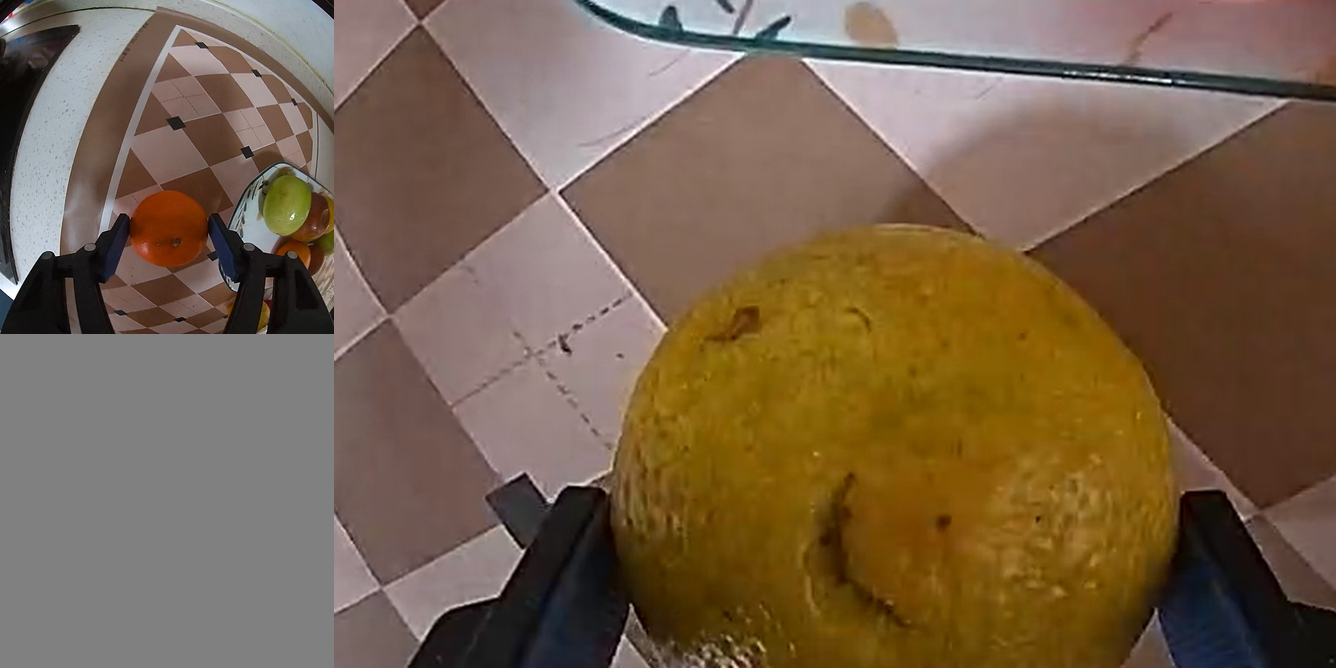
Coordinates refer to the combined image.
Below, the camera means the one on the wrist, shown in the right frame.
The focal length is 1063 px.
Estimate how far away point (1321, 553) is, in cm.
13.3
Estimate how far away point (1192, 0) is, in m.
0.122
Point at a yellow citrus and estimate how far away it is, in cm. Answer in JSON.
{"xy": [894, 498], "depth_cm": 8.5}
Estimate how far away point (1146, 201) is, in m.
0.143
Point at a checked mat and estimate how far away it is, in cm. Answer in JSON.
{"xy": [741, 181], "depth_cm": 16.7}
